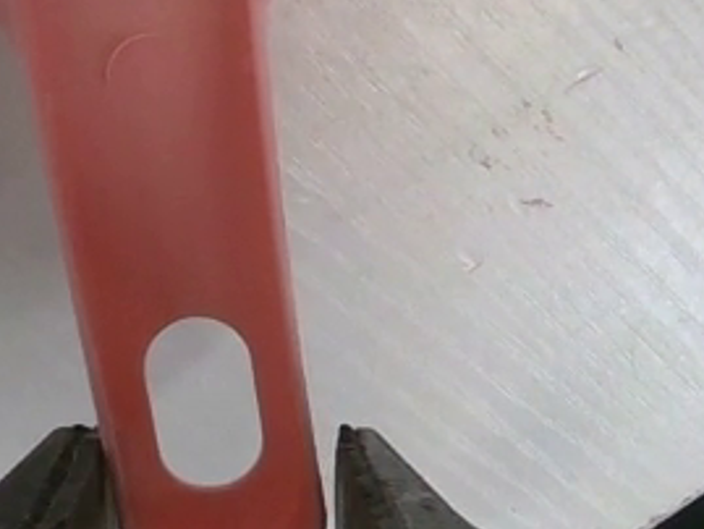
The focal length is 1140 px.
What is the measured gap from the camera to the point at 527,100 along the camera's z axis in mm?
166

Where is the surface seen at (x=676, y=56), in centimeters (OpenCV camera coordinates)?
(4.5, -2.9, 16.5)

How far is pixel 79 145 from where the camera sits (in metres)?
0.125

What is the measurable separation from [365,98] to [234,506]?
6.1 centimetres

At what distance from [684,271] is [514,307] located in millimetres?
27

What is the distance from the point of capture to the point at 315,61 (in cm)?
15.8

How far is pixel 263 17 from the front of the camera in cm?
12.3

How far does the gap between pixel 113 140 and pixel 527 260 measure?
0.077 m

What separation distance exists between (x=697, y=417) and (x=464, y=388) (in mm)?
42

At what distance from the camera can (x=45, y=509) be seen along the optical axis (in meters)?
0.107

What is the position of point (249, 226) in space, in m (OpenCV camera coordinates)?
(-0.012, -0.004, 0.129)

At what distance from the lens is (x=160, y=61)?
123 mm

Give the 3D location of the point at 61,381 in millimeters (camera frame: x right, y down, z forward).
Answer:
(-47, 19, 177)

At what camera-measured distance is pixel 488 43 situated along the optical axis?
0.160 meters

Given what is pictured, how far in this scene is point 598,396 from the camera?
194 mm

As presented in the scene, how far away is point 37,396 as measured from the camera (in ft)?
0.584
